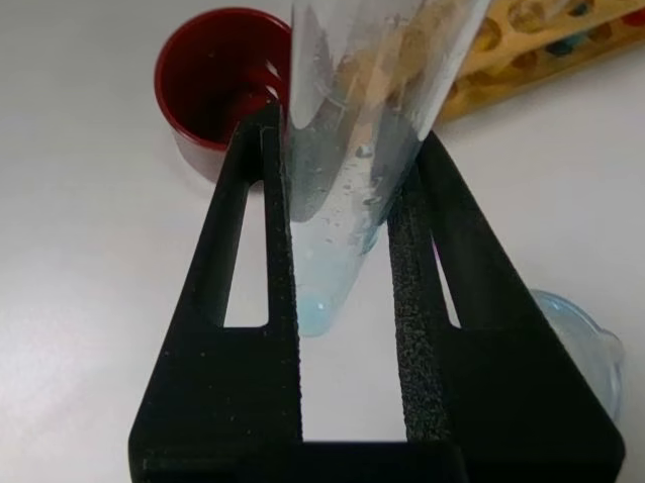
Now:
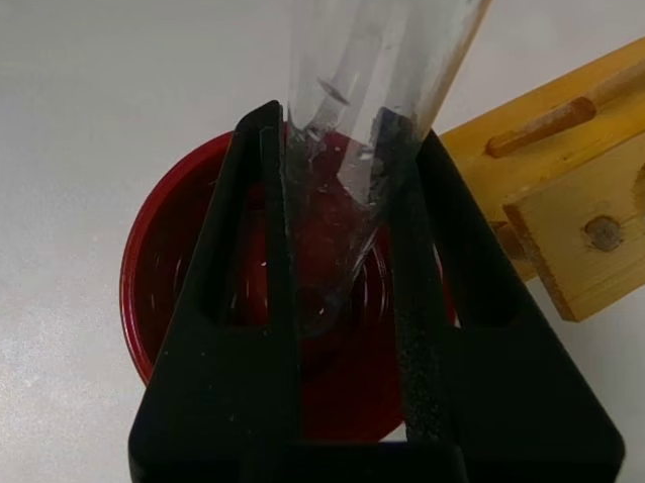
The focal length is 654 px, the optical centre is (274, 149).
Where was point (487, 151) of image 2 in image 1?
hidden
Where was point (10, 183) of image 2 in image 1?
[99, 72]
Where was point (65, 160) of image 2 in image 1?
[131, 61]
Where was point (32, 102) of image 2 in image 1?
[115, 30]
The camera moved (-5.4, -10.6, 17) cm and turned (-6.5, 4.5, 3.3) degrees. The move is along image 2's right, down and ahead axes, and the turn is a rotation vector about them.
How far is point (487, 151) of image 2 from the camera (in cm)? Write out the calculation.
Match in image 1: hidden, so can't triangulate
Estimated depth ~ 24.8 cm
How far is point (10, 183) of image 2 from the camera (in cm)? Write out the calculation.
Match in image 1: (99, 72)
Lens distortion: small
With the camera's turn undone = (99, 72) rotated by (6.5, -4.5, -3.3) degrees = (32, 5)
Disparity in y = 5 - 183 = -178 px
Pixels from centre = 5 - 149 = -144 px
Depth = (focal length * move down - pixels from centre * move ahead) / disparity = (654 * (-10.6) - (-144) * 17) / (-178) = (-6932.4 - (-2448)) / (-178) = -4484.4 / (-178) = 25.2 cm
